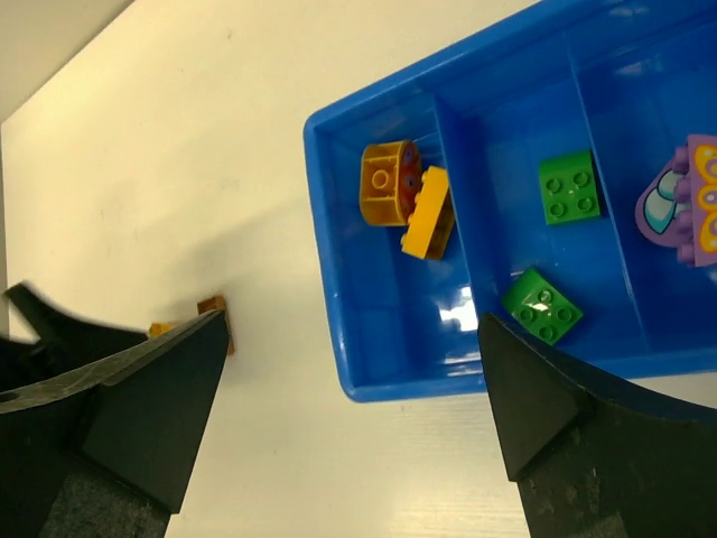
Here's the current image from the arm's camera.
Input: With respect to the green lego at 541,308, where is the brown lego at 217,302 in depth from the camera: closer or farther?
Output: farther
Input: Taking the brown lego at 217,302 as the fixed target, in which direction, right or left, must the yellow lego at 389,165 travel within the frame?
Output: left
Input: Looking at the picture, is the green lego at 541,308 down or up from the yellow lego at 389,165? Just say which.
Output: down
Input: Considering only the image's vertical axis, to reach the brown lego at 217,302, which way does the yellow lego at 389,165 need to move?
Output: down
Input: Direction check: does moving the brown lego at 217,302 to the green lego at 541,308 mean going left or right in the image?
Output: right
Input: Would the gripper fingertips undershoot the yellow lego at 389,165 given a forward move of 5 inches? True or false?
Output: True
